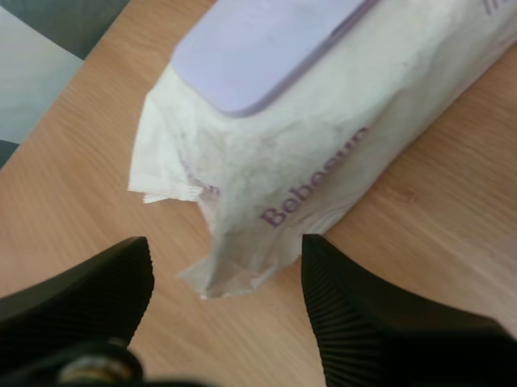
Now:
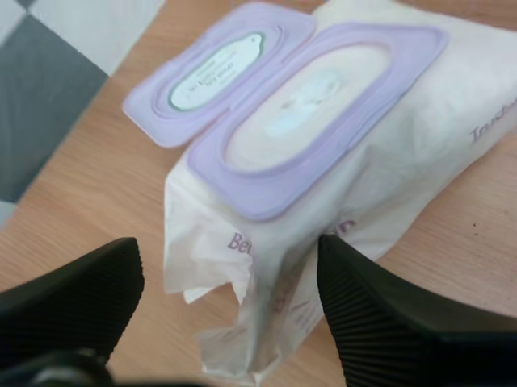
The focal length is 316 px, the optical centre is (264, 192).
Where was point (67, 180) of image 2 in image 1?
[126, 39]
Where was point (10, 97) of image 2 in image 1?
out of view
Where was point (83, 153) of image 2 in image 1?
[142, 15]
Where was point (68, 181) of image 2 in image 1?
[126, 40]
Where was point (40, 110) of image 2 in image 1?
out of view
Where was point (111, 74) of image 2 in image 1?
out of view
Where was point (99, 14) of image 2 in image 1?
out of view
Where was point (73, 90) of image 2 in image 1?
out of view
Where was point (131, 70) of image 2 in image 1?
out of view
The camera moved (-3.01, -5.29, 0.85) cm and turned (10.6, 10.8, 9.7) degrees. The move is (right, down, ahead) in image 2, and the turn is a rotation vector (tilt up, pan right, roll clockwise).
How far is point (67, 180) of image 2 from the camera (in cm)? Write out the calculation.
Match in image 1: (126, 39)
Lens distortion: small
With the camera's turn undone = (126, 39) rotated by (-10.6, -10.8, -9.7) degrees = (39, 124)
Disparity in y = 124 - 180 = -56 px
Pixels from centre = 124 - 192 = -68 px
Depth = (focal length * move down - pixels from centre * move ahead) / disparity = (316 * (-5.29) - (-68) * 0.85) / (-56) = (-1671.64 - (-57.8)) / (-56) = -1613.84 / (-56) = 28.8 cm
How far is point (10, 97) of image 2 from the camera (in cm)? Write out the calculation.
Match in image 1: out of view, so can't triangulate
Estimated depth ~ 26.9 cm
